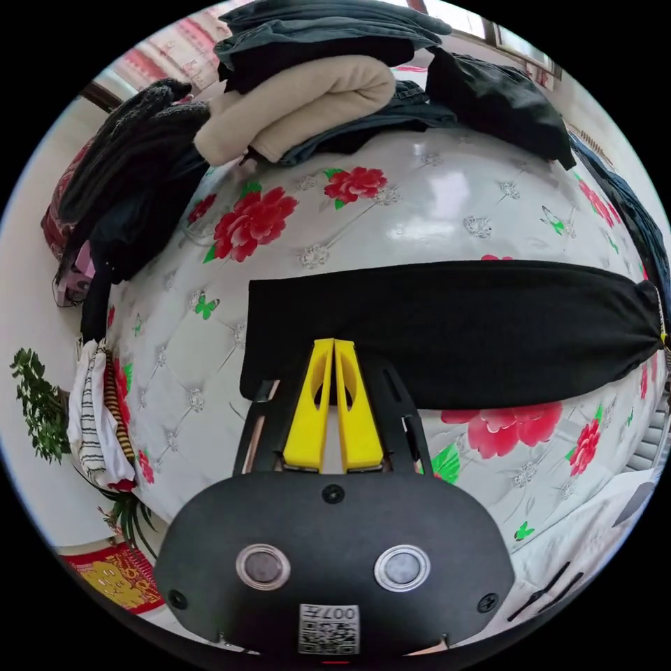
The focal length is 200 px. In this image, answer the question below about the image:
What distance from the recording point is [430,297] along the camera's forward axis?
165 millimetres

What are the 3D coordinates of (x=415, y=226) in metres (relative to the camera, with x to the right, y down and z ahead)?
(0.082, -0.118, 0.177)

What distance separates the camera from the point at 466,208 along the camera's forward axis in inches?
6.52

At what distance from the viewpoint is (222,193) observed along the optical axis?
0.271 m

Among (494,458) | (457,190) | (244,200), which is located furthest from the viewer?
(244,200)

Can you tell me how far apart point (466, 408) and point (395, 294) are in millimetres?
121

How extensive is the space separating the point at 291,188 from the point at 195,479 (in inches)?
17.61

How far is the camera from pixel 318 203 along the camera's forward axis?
8.25 inches

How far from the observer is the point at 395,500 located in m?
0.042

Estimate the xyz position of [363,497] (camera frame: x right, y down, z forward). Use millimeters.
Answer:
(7, 43, 44)

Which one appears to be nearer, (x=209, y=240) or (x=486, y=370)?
(x=486, y=370)

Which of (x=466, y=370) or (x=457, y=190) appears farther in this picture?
(x=457, y=190)

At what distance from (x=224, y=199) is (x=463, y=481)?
0.517 meters

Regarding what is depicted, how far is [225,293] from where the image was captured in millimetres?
221

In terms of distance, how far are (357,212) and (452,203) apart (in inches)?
4.46

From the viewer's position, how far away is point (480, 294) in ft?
0.498

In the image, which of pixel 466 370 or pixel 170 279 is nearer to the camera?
pixel 466 370

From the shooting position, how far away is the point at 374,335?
0.573 feet

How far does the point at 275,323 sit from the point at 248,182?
0.274 metres

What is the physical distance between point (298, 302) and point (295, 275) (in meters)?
0.031

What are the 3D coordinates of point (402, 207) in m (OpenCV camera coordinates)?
(0.074, -0.148, 0.183)

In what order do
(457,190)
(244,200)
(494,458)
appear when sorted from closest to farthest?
(494,458) → (457,190) → (244,200)

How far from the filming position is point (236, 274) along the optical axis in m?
0.221
